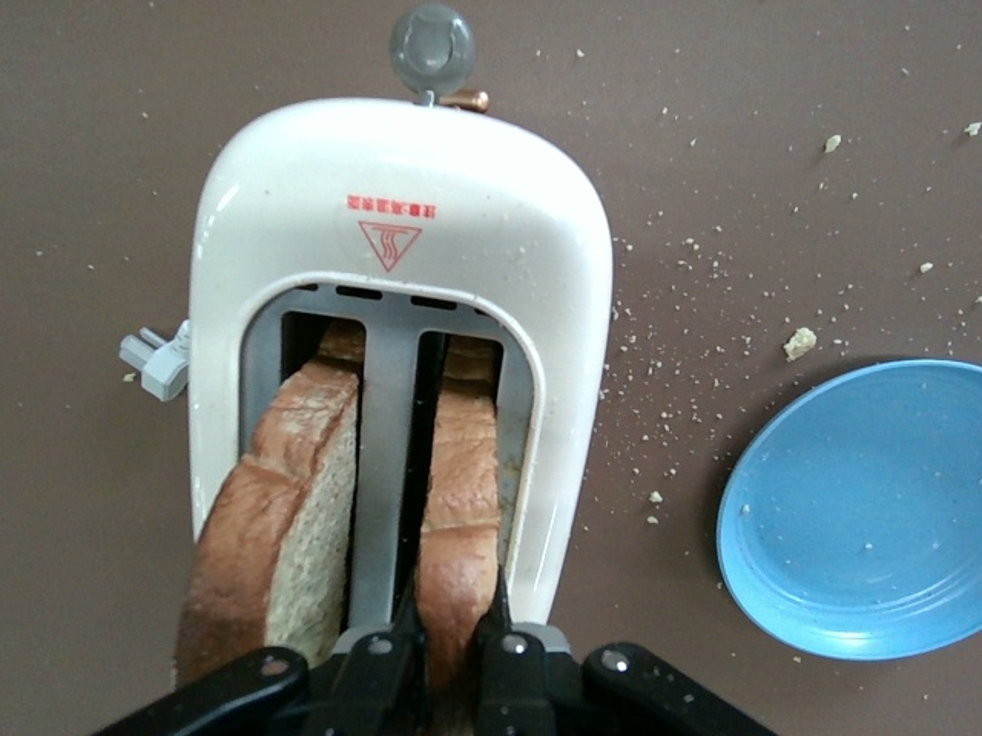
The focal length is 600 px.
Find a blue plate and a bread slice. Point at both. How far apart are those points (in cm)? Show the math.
Blue plate: at (850, 528), depth ≈ 36.3 cm
Bread slice: at (462, 517), depth ≈ 13.9 cm
Difference across the image ≈ 23.4 cm
Depth difference = 36.3 - 13.9 = 22.4 cm
Straight-line distance = sqrt(difference across the image^2 + depth difference^2) = sqrt(23.4^2 + 22.4^2) = 32.4 cm
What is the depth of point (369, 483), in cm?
19.3
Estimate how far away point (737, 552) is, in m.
0.364
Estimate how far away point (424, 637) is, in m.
0.128
